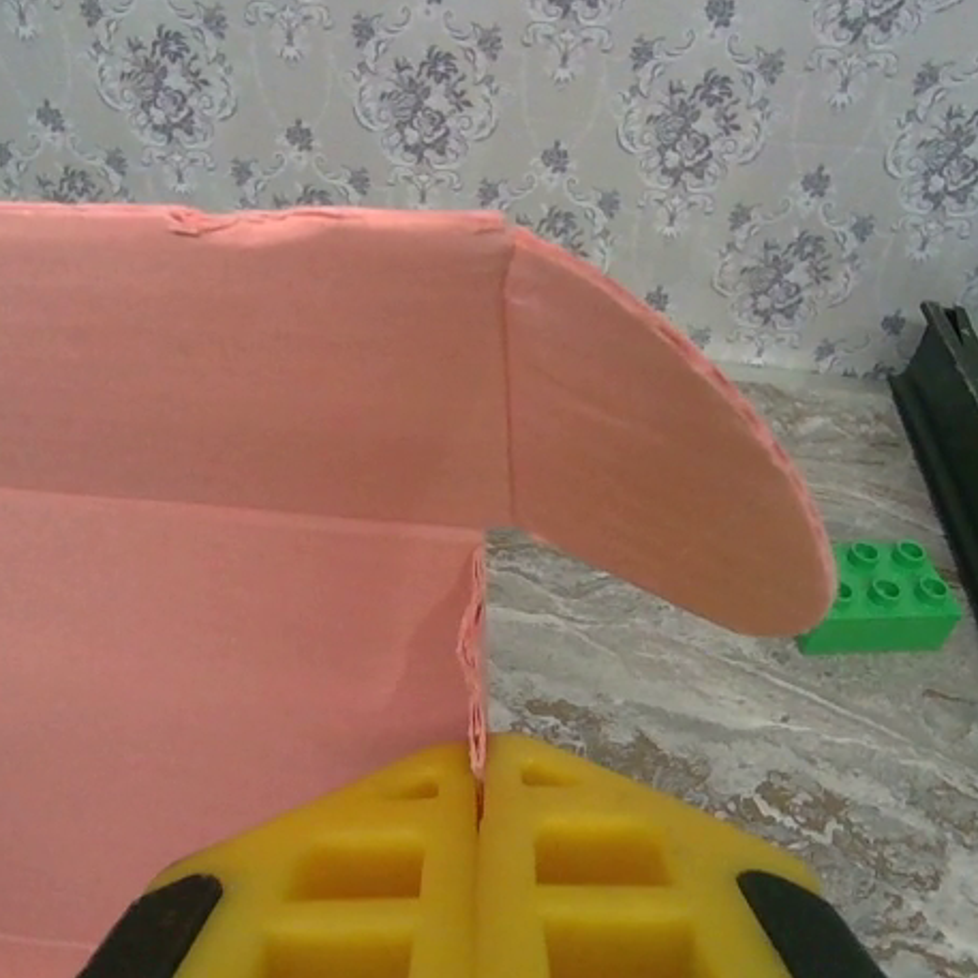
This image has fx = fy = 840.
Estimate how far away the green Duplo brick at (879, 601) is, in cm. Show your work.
Real size ≈ 3.6 cm
Opposite edges: (879, 542), (879, 651)
Size in pixels = 651 − 542 = 109 px
Distance = focal length × real size / size in pixels = 840 × 3.6 / 109 = 27.7 cm
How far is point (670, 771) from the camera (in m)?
0.238
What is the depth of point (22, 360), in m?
0.086
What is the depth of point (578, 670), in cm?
26.2
